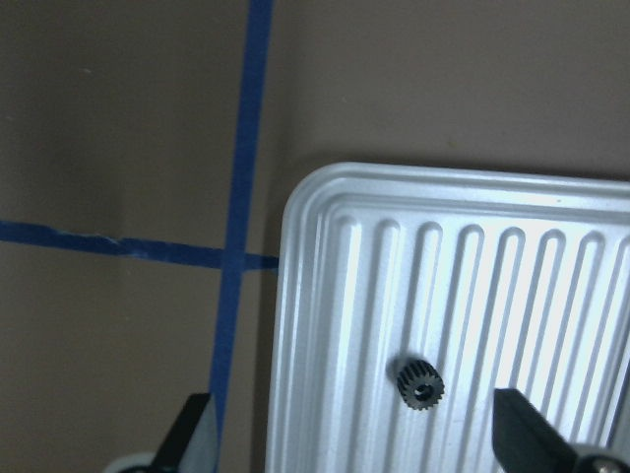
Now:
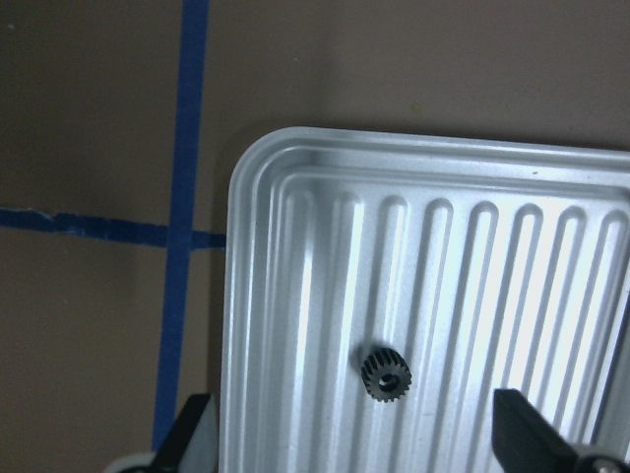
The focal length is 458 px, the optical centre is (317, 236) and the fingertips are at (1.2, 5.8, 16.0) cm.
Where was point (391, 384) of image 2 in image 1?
[425, 393]
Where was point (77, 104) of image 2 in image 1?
[145, 140]
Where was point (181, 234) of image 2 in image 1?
[235, 256]
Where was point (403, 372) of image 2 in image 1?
[436, 383]
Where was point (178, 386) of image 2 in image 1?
[227, 396]
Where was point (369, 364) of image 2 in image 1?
[405, 375]
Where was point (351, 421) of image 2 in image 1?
[386, 427]
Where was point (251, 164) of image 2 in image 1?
[303, 194]
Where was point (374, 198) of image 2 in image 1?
[412, 224]
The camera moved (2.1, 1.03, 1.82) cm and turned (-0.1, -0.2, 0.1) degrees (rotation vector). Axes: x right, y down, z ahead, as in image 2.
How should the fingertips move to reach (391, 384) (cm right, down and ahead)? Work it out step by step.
Match in image 1: (425, 393)
Lens distortion: small
With the camera's turn undone = (425, 393) rotated by (0.1, 0.2, -0.1) degrees = (427, 392)
Parallax in x = 427 - 391 = 36 px
Pixels from centre = 427 - 317 = 110 px
Depth = (focal length · move right - pixels from centre · move ahead) / parallax = (458 · 2.1 - 110 · 1.82) / 36 = (961.8 - 200.2) / 36 = 761.6 / 36 = 21.2 cm
Right of the camera = (x - centre x) · depth / focal length = (391 - 317) · 21.2 / 458 = 3.4 cm
Down from the camera = (y - centre y) · depth / focal length = (384 - 236) · 21.2 / 458 = 6.9 cm
From the fingertips = (right, down, depth) - fingertips = (3.4, 6.9, 21.2) - (1.2, 5.8, 16.0) = (2.2, 1.1, 5.2) cm
If I closed now, would that point be between the fingertips? no
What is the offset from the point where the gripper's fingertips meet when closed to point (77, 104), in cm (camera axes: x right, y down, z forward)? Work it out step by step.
Match in image 1: (145, 140)
Lens distortion: small
With the camera's turn undone = (145, 140) rotated by (0.1, 0.2, -0.1) degrees = (147, 140)
Parallax in x = 147 - 77 = 70 px
Pixels from centre = 147 - 317 = -170 px
Depth = (focal length · move right - pixels from centre · move ahead) / parallax = (458 · 2.1 - (-170) · 1.82) / 70 = (961.8 - (-309.4)) / 70 = 1271.2 / 70 = 18.2 cm
Right of the camera = (x - centre x) · depth / focal length = (77 - 317) · 18.2 / 458 = -9.5 cm
Down from the camera = (y - centre y) · depth / focal length = (104 - 236) · 18.2 / 458 = -5.2 cm
From the fingertips = (right, down, depth) - fingertips = (-9.5, -5.2, 18.2) - (1.2, 5.8, 16.0) = (-10.7, -11.0, 2.2) cm
If I closed now, would that point be between the fingertips? no
